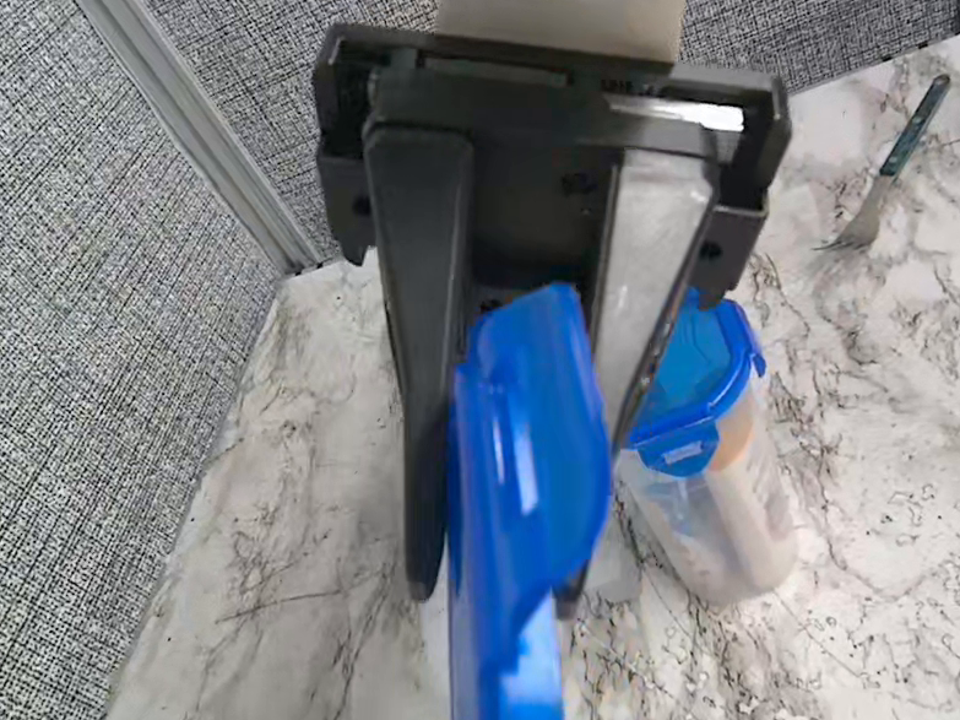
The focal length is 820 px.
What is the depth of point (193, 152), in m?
0.859
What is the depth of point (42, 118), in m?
0.700
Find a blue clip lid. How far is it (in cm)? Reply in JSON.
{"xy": [714, 358], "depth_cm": 35.4}
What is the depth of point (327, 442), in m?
0.648
